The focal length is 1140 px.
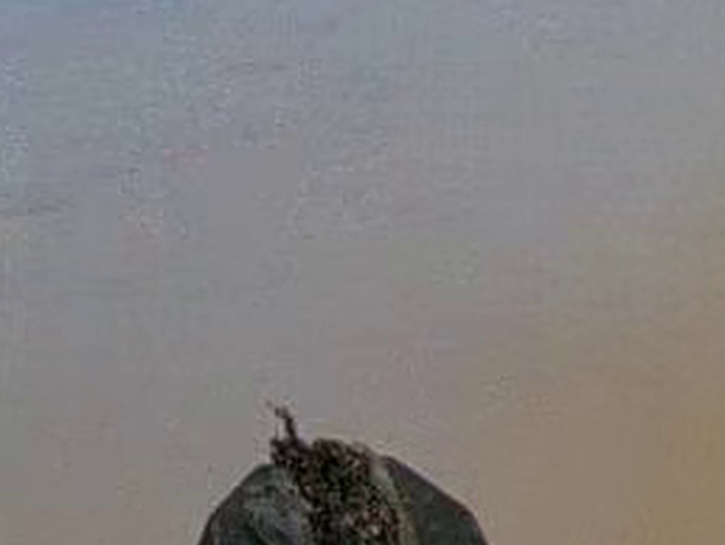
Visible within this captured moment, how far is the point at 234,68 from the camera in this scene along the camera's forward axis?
0.22 metres

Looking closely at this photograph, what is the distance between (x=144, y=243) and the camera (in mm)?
243

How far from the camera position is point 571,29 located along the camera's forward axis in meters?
0.21

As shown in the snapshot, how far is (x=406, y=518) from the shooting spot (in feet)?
0.31

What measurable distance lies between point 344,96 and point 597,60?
0.05 m

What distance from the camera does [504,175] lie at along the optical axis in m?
0.23

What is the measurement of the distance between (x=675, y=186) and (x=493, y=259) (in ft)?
0.13

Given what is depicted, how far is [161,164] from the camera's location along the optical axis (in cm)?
23.1

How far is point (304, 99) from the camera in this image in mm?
223

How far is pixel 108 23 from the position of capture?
0.21 meters

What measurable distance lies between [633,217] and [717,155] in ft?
0.07

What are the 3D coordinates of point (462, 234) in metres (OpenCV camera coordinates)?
(0.020, -0.008, 0.242)

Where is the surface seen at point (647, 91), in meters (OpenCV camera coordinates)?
(0.052, -0.033, 0.222)

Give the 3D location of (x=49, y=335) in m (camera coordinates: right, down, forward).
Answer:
(-0.073, 0.015, 0.258)

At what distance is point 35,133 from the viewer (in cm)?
22.7
